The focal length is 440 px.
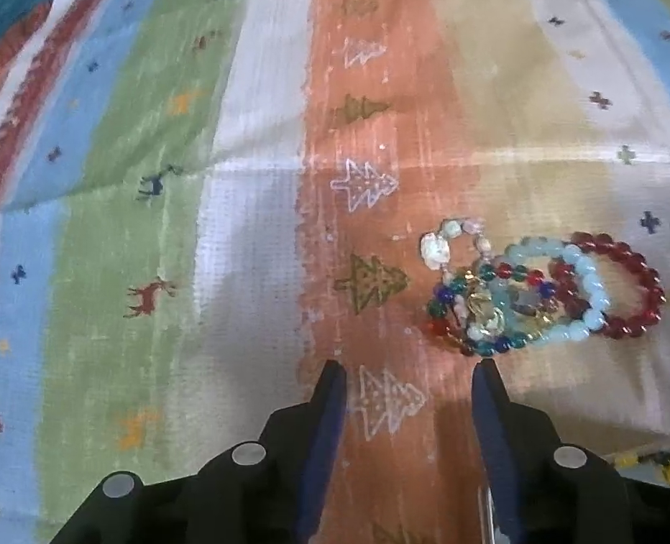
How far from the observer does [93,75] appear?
0.365m

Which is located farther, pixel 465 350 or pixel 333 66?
pixel 333 66

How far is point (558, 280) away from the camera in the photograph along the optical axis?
23.3 cm

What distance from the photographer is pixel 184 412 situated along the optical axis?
225mm

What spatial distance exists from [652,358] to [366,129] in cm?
24.0

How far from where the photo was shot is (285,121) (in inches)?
11.92

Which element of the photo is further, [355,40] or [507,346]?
[355,40]

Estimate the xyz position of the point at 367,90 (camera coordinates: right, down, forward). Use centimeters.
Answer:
(2.1, -13.5, 31.0)

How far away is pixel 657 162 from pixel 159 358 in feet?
1.200

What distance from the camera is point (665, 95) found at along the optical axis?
0.287 meters

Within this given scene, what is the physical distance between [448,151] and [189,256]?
181 millimetres

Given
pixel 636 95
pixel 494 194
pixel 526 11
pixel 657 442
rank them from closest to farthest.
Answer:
pixel 657 442 < pixel 494 194 < pixel 636 95 < pixel 526 11

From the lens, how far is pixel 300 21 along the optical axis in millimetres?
351

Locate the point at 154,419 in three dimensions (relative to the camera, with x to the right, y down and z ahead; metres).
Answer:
(-0.104, 0.081, 0.225)

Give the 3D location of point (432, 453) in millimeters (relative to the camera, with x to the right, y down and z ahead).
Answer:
(47, 92, 206)

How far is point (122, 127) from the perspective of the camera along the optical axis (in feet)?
1.055

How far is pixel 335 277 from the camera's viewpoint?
0.252m

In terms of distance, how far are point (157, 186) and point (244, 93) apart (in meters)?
0.098

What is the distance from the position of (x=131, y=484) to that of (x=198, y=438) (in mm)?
155

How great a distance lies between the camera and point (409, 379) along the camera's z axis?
0.223 metres

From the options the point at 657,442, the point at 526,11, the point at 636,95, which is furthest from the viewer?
the point at 526,11

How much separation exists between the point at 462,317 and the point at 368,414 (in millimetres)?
74

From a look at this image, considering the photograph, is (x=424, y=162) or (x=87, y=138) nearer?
(x=424, y=162)
